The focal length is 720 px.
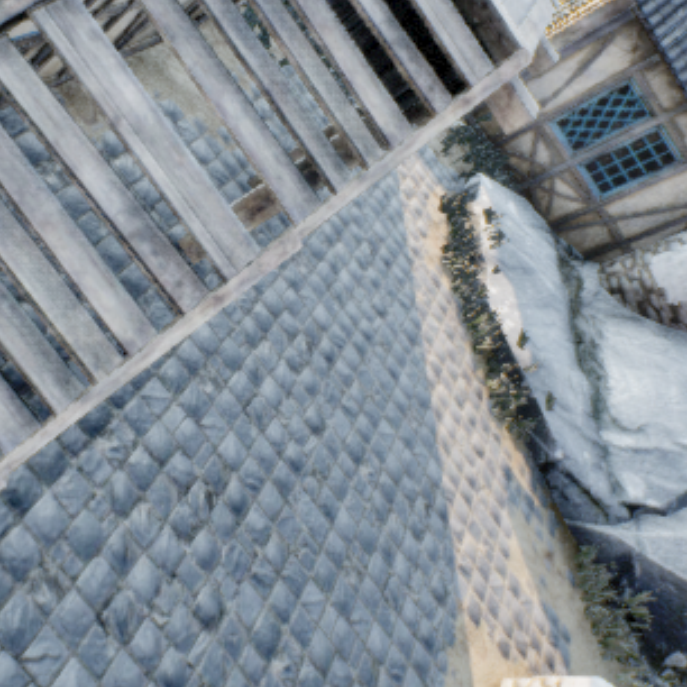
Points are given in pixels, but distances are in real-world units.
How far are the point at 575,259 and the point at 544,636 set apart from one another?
659 cm

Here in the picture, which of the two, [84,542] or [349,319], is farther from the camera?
[349,319]

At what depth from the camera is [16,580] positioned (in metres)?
3.97

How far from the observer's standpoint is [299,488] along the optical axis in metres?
6.10

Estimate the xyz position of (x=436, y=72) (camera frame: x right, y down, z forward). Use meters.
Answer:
(0.56, -1.69, 4.43)

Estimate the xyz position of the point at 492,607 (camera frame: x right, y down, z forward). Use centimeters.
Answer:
(137, 252, 780)

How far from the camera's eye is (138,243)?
3330 mm

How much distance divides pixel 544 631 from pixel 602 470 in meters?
2.38

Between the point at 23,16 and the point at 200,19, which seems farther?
the point at 200,19

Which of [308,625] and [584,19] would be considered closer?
[308,625]

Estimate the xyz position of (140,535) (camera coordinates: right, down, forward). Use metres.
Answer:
(-1.35, 1.23, 4.71)

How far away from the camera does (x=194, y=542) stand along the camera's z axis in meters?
5.06

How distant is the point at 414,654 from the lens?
658cm

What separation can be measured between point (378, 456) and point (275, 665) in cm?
230

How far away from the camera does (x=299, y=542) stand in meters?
5.89

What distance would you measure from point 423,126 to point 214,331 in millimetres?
2703

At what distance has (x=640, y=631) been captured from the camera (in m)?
9.91

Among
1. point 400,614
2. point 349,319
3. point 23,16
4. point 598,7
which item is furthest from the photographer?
point 598,7

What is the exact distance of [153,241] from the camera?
3.38 m

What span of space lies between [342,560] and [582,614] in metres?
4.24

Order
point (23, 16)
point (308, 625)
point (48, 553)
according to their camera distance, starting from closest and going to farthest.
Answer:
point (23, 16), point (48, 553), point (308, 625)

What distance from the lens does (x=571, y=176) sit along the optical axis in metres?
12.4

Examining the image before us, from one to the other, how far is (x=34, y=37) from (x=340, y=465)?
434 centimetres
